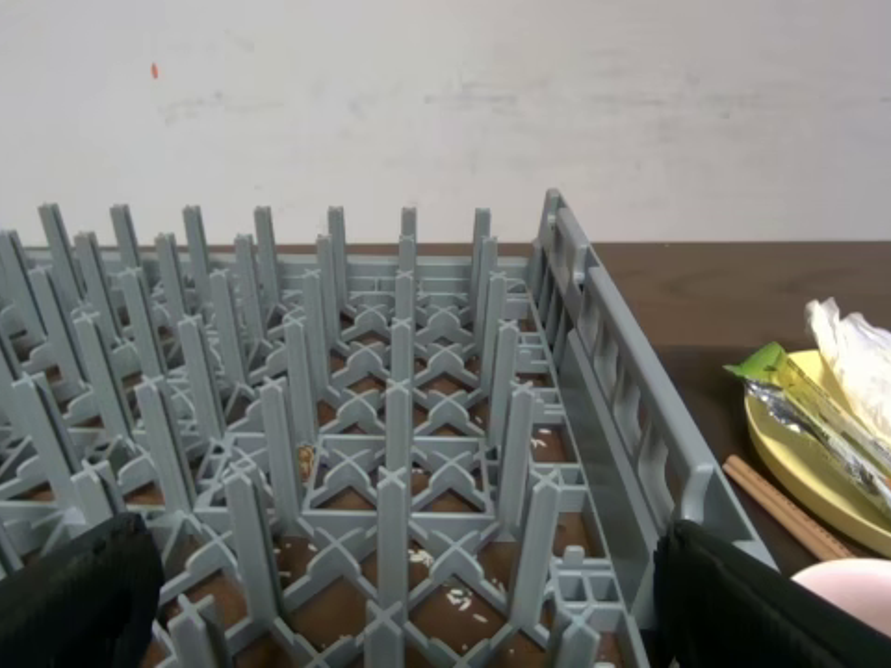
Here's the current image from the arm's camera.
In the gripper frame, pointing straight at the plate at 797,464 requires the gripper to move down.
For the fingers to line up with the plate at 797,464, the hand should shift 0.211 meters right.
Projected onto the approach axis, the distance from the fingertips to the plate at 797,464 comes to 0.190 meters.
